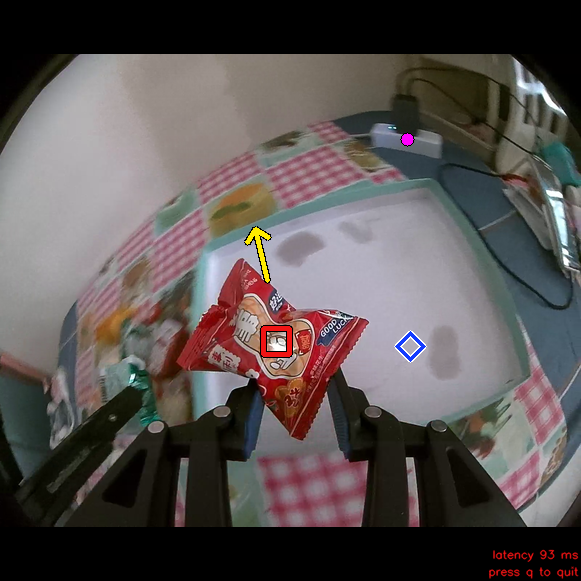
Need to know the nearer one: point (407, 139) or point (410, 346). Pretty sure it's point (410, 346).
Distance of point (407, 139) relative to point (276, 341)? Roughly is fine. Somewhere around 36 centimetres.
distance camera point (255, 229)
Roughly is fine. Estimated at 24 centimetres.
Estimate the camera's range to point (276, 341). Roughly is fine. It's about 10 centimetres away.
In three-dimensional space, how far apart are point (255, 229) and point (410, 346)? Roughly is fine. I get 20 centimetres.
